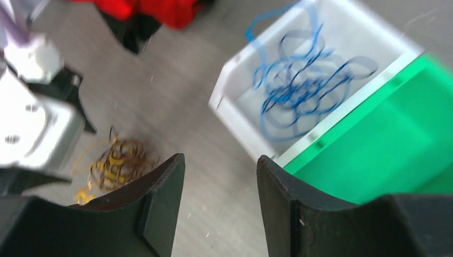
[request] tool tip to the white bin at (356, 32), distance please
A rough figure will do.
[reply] Roughly 0.21 meters
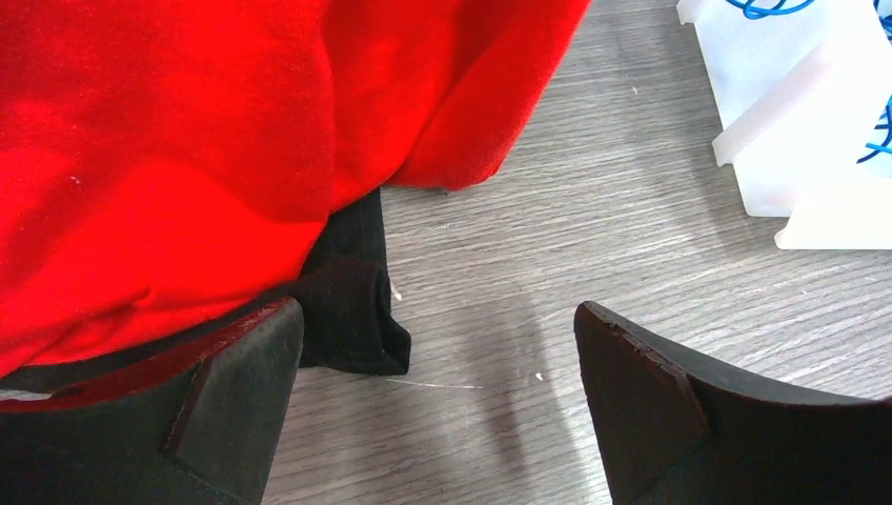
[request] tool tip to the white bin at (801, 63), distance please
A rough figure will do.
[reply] Roughly 0.17 meters
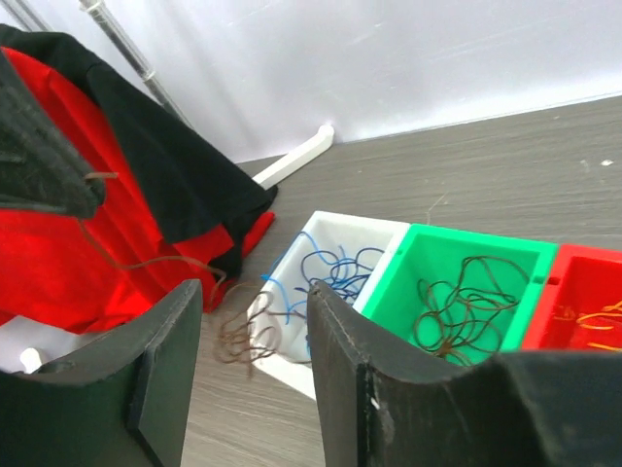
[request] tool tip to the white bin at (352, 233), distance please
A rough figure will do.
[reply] Roughly 0.32 meters
